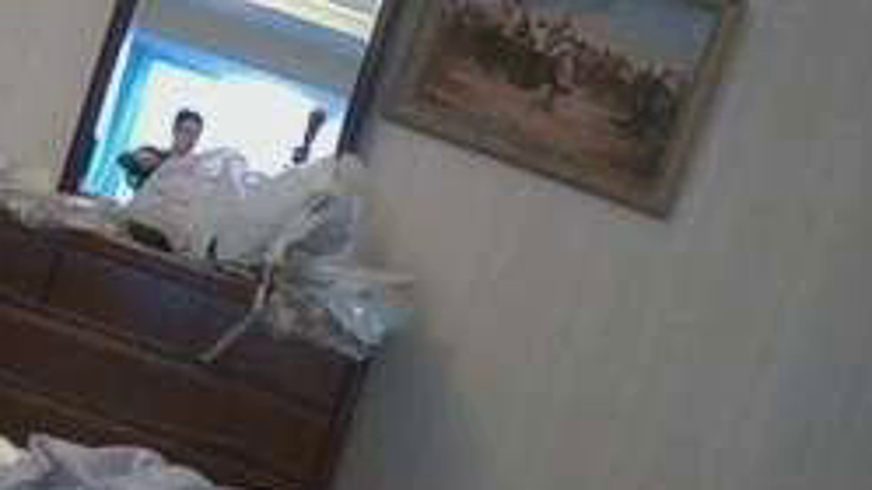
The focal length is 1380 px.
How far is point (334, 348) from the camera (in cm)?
318.1
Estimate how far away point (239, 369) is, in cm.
319.6
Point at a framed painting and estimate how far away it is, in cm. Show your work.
Pixel: (562, 54)
Opposite edges: (424, 5), (707, 109)
Apparent size = √((707 − 424)² + (109 − 5)²) = 302 px
True size ≈ 80.0 cm
Distance from the camera = focal length × true size ÷ apparent size = 1380 × 80.0 ÷ 302 = 365.6 cm
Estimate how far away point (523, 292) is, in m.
3.711
